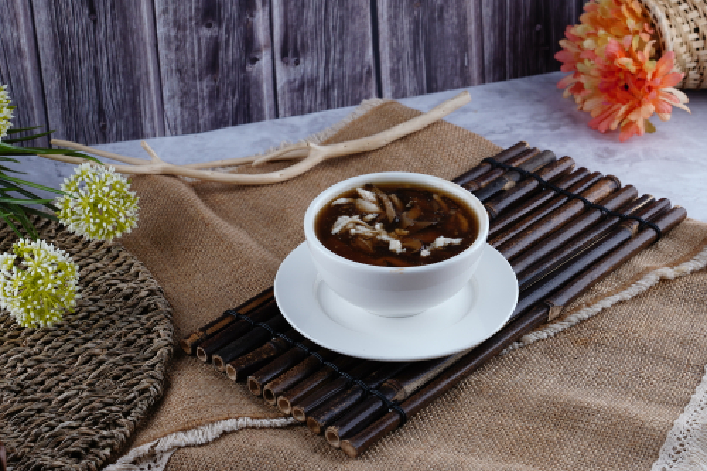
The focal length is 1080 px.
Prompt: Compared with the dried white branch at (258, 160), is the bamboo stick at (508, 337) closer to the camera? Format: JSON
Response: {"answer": true}

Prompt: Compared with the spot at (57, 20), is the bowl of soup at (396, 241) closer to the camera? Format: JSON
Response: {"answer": true}

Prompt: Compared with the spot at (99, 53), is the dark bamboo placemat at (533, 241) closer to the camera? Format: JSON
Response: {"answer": true}

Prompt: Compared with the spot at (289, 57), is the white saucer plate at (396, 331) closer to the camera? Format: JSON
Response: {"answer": true}

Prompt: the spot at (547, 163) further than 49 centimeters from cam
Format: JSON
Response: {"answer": true}

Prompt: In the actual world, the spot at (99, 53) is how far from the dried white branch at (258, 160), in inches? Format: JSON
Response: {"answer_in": 6.3}

